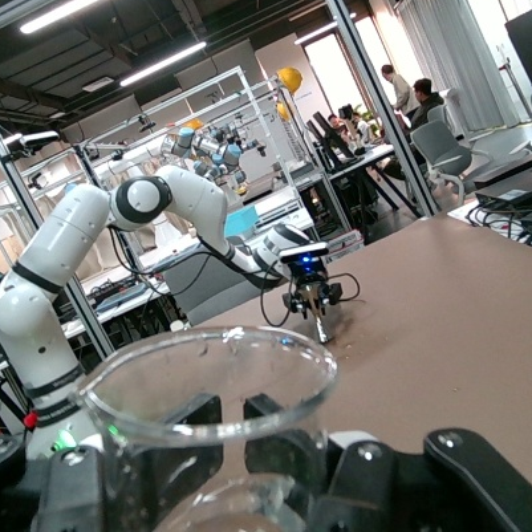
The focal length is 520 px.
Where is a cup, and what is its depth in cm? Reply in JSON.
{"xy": [254, 465], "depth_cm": 10.1}
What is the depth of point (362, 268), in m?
1.462
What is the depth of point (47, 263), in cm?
102.7
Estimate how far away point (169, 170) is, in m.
1.147
